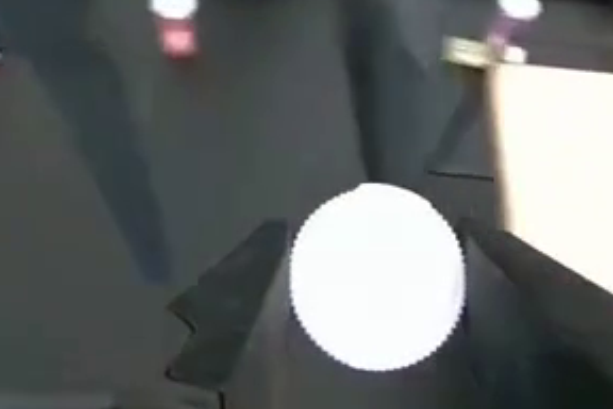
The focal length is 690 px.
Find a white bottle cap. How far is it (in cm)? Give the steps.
Location: (377, 265)
Edges: (377, 184), (377, 369)
Span in pixels = 369 - 184 = 185 px
Actual span ≈ 2.7 cm
Distance = focal length × actual span / span in pixels = 690 × 2.7 / 185 = 10.1 cm
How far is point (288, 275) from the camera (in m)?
0.093
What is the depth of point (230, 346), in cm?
6.5
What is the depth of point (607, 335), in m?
0.067
